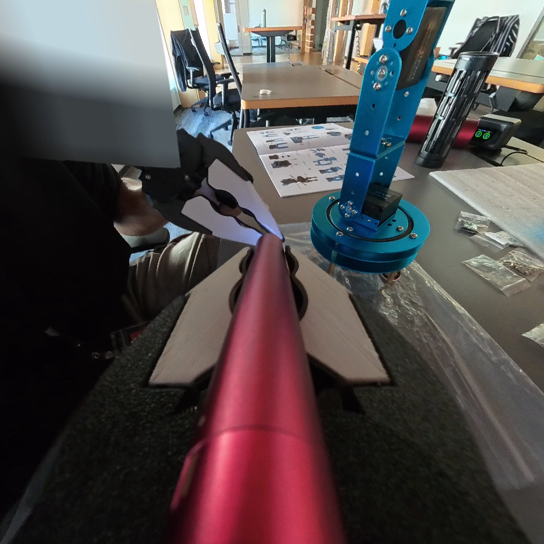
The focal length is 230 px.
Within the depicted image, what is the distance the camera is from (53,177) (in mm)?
253

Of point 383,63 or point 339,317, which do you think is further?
point 383,63

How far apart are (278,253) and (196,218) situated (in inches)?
5.37

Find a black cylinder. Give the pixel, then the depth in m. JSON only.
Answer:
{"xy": [453, 108], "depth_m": 0.429}

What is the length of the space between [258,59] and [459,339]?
6425mm

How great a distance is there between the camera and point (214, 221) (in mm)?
218

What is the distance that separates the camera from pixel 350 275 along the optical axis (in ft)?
0.955

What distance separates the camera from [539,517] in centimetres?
14.5

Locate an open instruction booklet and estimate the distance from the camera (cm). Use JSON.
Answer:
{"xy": [309, 159], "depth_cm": 54.2}

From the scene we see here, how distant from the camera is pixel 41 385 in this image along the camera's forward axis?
0.234 meters

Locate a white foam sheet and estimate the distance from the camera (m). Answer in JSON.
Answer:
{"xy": [500, 191], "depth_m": 0.412}

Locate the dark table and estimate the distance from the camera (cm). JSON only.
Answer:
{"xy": [485, 309], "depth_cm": 25.1}

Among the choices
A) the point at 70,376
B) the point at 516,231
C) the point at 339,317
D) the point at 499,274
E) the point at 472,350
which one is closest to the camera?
the point at 339,317

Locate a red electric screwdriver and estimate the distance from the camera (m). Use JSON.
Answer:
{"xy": [259, 382], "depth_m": 0.048}

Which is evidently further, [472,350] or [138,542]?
[472,350]

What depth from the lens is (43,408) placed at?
0.782 ft

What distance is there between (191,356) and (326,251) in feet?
0.653

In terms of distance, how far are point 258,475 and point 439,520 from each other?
0.031m

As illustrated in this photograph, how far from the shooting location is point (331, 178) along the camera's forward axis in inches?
18.73

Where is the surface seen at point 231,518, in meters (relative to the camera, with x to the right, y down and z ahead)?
(-0.007, 0.042, 0.038)

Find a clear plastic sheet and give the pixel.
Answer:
[441, 338]

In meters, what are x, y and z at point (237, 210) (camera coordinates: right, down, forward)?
(-0.042, -0.075, 0.278)

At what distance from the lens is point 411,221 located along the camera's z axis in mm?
240
